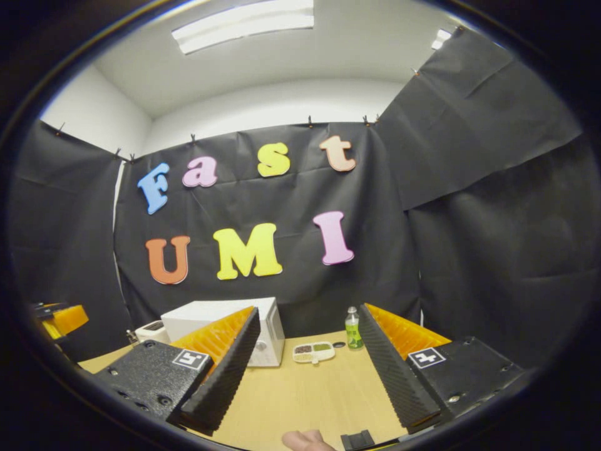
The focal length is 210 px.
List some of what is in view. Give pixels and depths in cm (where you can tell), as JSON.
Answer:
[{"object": "microwave", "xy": [268, 329], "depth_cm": 56.3}, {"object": "green bottle", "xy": [353, 329]}]

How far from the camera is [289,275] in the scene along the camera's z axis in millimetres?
977

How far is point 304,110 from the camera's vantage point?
4.960 feet

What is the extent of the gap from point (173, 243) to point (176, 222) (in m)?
0.142

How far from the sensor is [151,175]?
1040 millimetres

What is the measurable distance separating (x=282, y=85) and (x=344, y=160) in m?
1.380

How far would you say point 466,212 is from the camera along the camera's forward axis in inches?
24.21

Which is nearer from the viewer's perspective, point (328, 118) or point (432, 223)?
point (432, 223)

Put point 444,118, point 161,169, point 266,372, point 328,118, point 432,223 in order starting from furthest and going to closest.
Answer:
point 328,118 > point 161,169 > point 432,223 > point 444,118 > point 266,372

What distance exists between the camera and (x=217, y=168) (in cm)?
109.6

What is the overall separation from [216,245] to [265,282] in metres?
0.347

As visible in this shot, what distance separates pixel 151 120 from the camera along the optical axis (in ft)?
5.430

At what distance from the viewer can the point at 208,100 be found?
1.627 m

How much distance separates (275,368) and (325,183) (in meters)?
1.034

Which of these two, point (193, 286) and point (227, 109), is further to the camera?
point (227, 109)

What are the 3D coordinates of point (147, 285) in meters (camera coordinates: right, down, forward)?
(-0.921, 0.401, 0.898)

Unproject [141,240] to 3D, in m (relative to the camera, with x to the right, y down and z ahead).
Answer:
(-0.983, 0.096, 0.952)

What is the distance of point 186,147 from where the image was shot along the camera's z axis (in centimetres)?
110.9
